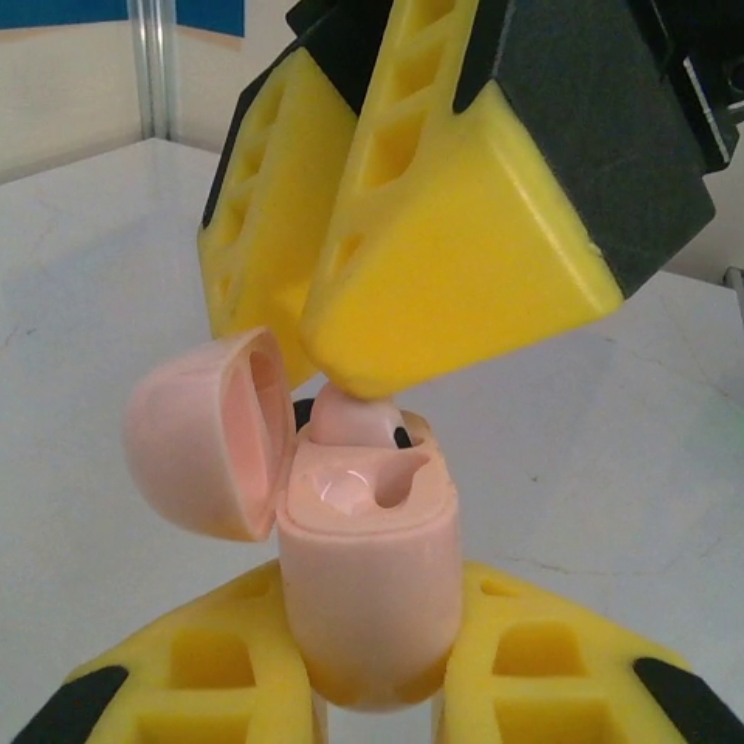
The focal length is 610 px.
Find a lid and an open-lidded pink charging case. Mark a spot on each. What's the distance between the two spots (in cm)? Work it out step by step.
Lid: at (210, 419), depth ≈ 6.3 cm
Open-lidded pink charging case: at (361, 504), depth ≈ 7.0 cm
Difference in the image plane ≈ 1.9 cm
Depth difference = 7.0 - 6.3 = 0.7 cm
Straight-line distance = √(difference in the image plane² + depth difference²) = √(1.9² + 0.7²) = 2.0 cm
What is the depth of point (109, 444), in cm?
33.1
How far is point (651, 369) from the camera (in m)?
0.46
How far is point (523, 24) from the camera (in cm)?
6.8
